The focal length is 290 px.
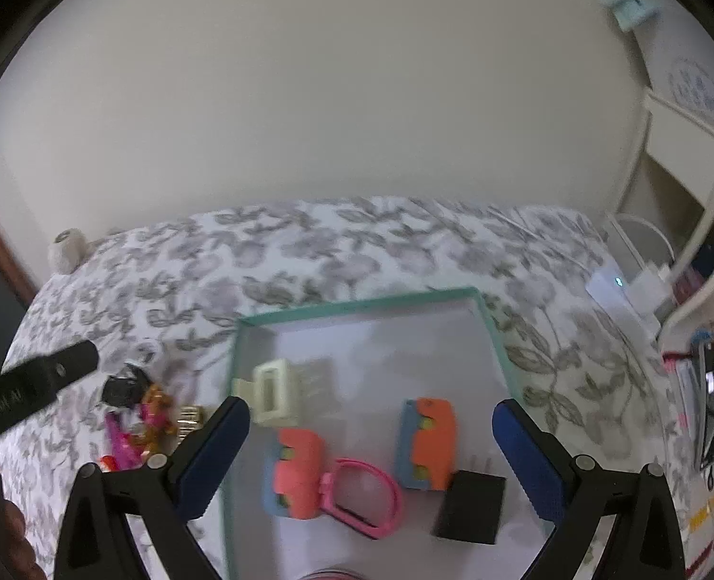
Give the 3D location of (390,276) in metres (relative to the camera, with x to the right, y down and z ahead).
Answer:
(0.037, -0.015, 0.322)

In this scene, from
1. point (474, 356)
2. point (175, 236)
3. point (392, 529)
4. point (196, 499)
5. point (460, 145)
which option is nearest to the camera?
point (196, 499)

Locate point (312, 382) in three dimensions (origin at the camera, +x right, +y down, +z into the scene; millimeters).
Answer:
(-39, 80, 245)

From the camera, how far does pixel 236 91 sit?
0.341 m

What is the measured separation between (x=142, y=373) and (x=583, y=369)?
0.455 m

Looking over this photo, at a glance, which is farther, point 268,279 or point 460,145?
point 460,145

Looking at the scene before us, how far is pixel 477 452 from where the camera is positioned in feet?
0.621

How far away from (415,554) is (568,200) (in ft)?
1.809

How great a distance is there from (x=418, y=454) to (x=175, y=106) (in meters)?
0.573

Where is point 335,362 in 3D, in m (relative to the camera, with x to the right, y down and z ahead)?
(-0.019, 0.064, 0.257)

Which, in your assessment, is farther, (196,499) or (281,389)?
(281,389)

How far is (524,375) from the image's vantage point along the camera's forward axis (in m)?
0.230

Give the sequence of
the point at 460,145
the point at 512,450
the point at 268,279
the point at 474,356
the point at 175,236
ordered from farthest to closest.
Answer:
the point at 175,236 → the point at 460,145 → the point at 268,279 → the point at 474,356 → the point at 512,450

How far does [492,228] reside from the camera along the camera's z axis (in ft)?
1.215

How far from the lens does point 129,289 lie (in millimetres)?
364

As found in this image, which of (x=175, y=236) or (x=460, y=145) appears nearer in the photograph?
(x=460, y=145)

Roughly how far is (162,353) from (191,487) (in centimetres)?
27.2

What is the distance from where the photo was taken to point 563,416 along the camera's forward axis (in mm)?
197

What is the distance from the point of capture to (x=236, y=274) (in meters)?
0.352

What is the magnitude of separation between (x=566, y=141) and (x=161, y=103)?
26.14 inches

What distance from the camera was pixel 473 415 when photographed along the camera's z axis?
210 mm

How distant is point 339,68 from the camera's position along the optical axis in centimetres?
31.8

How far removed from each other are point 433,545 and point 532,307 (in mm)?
253
